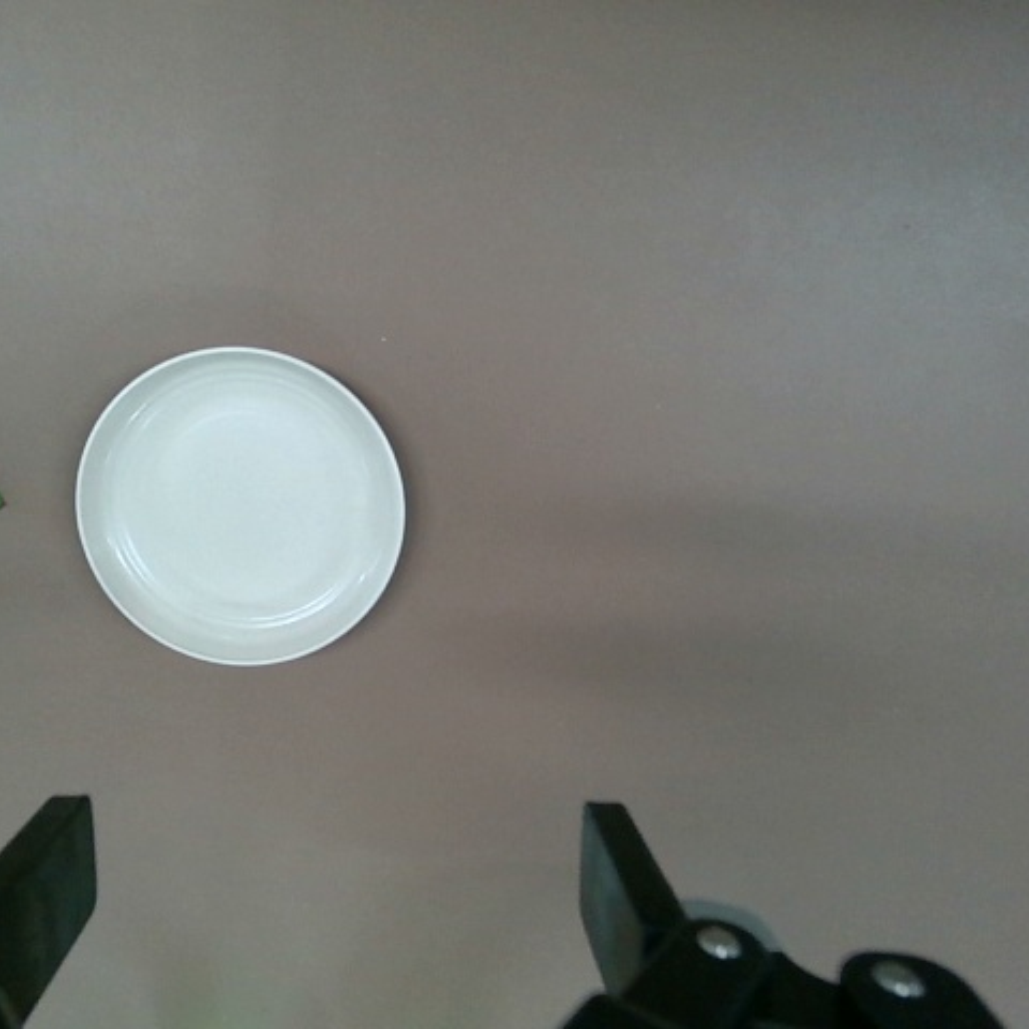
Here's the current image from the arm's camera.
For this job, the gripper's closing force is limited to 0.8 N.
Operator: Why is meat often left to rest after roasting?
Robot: Resting helps the meat keep more of its juices when it is cut.
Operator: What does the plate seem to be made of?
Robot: Glazed ceramic
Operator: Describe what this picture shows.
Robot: An empty, round, pale plate sits on a plain greyish-brown surface, with two dark gripper fingers at the bottom edge and a tiny bit of something green at the left edge.
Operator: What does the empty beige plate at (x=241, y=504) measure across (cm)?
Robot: 20.1
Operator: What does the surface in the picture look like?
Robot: It is a plain, smooth, greyish-brown surface with some soft shadows.
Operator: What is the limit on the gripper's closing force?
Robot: The closing force is limited to 0.8 N.
